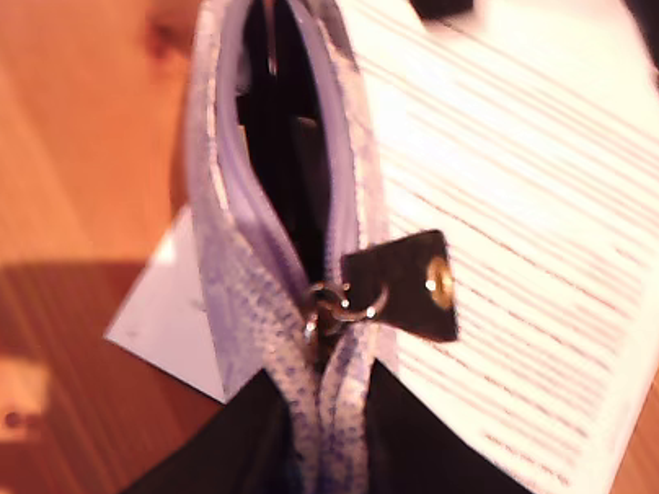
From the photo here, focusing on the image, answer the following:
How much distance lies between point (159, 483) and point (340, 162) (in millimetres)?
64

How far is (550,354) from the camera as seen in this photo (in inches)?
12.71

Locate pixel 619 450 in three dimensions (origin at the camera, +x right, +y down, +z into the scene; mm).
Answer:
(122, 86, 319)

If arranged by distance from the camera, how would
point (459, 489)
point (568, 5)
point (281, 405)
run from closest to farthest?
point (459, 489), point (281, 405), point (568, 5)

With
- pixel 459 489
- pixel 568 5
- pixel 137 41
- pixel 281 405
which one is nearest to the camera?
pixel 459 489

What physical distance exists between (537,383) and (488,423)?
2.8cm

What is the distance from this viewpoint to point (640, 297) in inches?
13.25

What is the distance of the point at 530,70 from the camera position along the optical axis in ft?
1.15

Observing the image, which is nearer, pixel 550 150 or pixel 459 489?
pixel 459 489

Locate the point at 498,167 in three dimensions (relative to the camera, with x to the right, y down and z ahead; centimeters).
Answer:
(7.7, -3.7, 33.8)

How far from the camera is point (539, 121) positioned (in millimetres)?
346

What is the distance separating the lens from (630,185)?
0.35 metres

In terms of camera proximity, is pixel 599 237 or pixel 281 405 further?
pixel 599 237

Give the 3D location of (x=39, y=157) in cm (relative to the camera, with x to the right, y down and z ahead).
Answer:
(-11.9, -3.7, 30.0)

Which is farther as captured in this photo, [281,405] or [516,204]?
[516,204]

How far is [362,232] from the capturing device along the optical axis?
124 millimetres

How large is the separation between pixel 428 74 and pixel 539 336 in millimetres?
128

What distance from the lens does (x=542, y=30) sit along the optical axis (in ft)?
1.17

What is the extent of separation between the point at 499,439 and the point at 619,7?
0.22 metres

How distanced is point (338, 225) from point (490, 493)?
2.02 inches

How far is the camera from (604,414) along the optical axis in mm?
322

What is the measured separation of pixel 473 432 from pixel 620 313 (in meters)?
0.09

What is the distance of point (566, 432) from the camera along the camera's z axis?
0.32 metres
